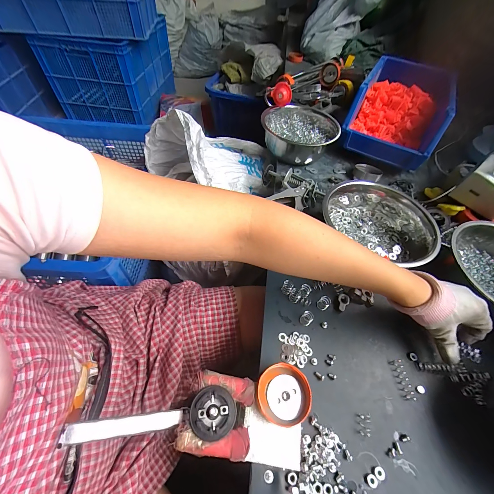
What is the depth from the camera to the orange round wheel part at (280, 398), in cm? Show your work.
Opposite edges: (283, 362), (283, 427)
True size across the view ≈ 7.8 cm
Size in the image = 427 − 362 = 65 px
Focal length ≈ 240 px
Depth = focal length × true size / size in the image = 240 × 7.8 / 65 = 28.8 cm
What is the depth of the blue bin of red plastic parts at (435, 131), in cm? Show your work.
Opposite edges: (420, 63), (383, 163)
True size across the view ≈ 24.7 cm
Size in the image = √((420 − 383)² + (163 − 63)²) = 107 px
Depth = focal length × true size / size in the image = 240 × 24.7 / 107 = 55.4 cm
